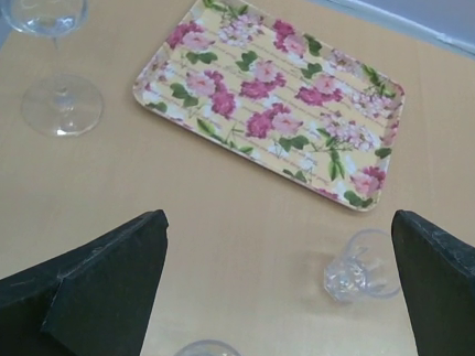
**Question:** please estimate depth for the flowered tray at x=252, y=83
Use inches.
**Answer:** The flowered tray at x=252, y=83 sits about 20.4 in away.

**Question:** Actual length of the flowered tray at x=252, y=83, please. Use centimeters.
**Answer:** Around 29.7 cm long.

